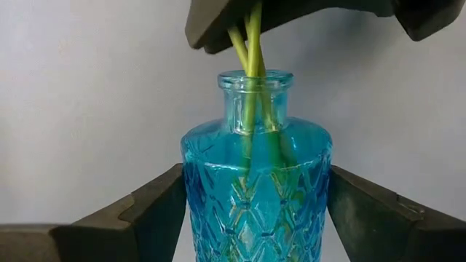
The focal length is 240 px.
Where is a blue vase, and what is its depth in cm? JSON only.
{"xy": [256, 159], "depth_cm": 8.1}
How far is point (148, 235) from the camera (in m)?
0.067
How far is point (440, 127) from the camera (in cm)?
15.5
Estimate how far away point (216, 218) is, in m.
0.087
